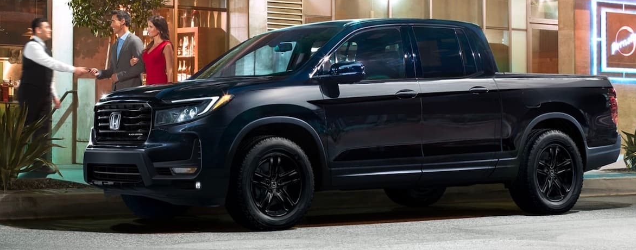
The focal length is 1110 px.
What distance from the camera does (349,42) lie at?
10.1 m

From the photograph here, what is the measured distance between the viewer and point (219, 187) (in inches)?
359

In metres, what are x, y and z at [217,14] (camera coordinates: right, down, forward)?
(-1.82, -1.99, 20.04)

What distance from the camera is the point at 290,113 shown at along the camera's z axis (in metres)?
9.40

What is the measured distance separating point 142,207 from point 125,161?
1400mm

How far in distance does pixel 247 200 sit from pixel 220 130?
646 mm

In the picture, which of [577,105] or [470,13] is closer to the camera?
[577,105]

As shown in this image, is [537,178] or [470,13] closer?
[537,178]

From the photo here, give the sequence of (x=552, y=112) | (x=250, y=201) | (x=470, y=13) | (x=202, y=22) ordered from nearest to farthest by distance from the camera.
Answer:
(x=250, y=201)
(x=552, y=112)
(x=202, y=22)
(x=470, y=13)

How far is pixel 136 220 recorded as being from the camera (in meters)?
10.7

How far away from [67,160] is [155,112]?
927cm

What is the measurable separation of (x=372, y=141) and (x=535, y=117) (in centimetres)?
203

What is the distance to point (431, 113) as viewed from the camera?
10.2 m

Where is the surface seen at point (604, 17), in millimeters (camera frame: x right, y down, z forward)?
(6398, -2398, 24847)

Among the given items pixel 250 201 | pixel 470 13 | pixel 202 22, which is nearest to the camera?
pixel 250 201

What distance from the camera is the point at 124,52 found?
1271 cm

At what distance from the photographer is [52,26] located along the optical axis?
1788 cm

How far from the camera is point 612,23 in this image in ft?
82.2

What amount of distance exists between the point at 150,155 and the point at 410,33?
288 centimetres

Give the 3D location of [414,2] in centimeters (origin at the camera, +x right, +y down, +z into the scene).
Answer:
(213, -270, 2453)

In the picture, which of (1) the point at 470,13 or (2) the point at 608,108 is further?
(1) the point at 470,13

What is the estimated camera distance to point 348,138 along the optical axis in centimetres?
972

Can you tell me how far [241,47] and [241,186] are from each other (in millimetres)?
2108
